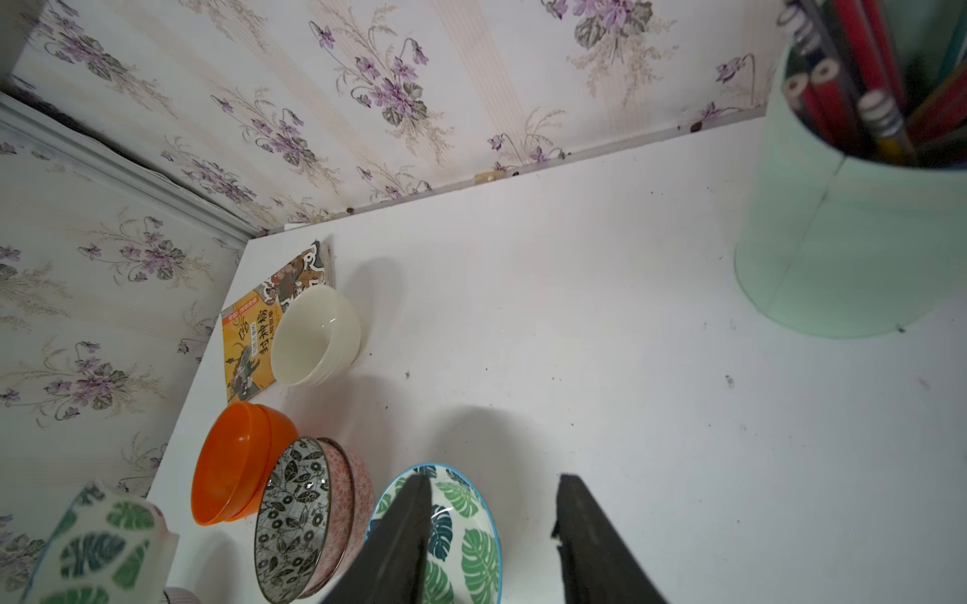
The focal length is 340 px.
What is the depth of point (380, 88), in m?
0.378
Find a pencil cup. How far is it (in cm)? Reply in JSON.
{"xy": [848, 218], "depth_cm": 13.2}
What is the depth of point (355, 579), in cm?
6.0
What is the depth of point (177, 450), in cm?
56.1
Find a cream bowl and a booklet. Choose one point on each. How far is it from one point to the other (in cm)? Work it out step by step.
Cream bowl: at (314, 333), depth: about 44.3 cm
Booklet: at (252, 333), depth: about 54.6 cm
Offset in the image plane: about 15.3 cm
Depth offset = 54.6 - 44.3 = 10.3 cm
Straight-line distance = sqrt(offset in the image plane^2 + depth offset^2) = sqrt(15.3^2 + 10.3^2) = 18.4 cm
